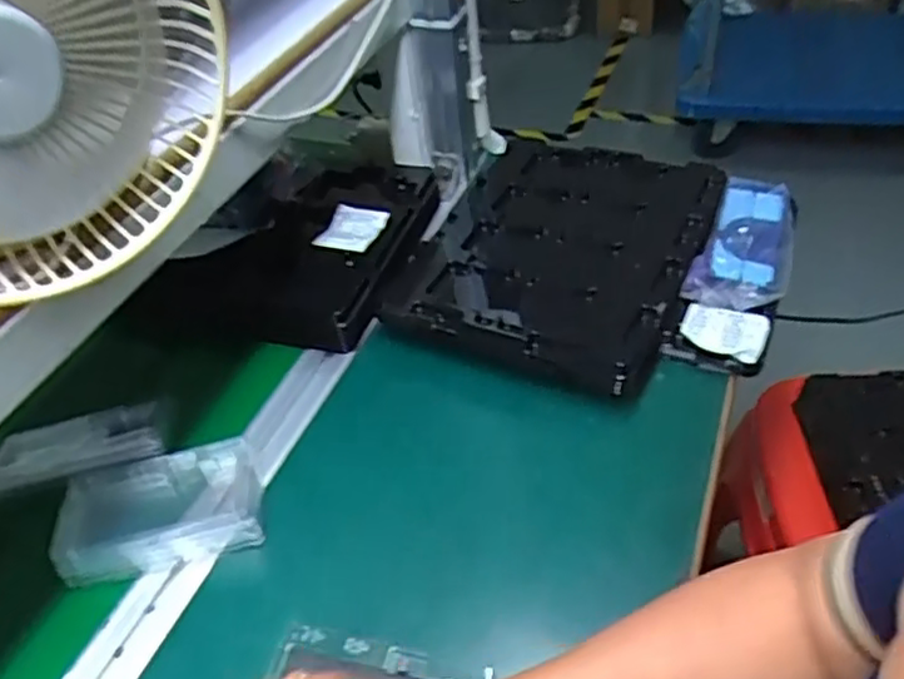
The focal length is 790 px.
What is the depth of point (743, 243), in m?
0.62
